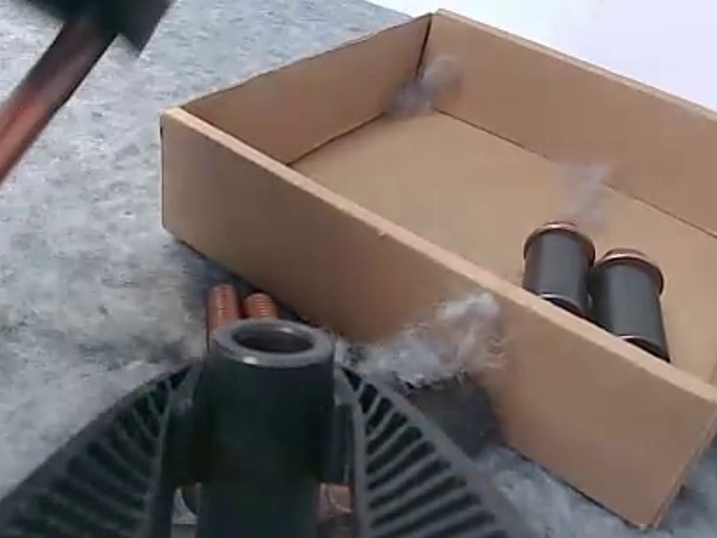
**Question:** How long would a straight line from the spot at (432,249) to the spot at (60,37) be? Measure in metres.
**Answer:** 0.093 metres

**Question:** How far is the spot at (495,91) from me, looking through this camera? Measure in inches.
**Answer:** 12.6 inches

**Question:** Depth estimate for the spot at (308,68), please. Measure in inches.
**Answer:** 10.7 inches

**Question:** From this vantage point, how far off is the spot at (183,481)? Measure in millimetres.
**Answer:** 114 millimetres

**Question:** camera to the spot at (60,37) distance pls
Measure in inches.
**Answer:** 5.5 inches

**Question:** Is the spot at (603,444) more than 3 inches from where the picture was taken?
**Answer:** Yep

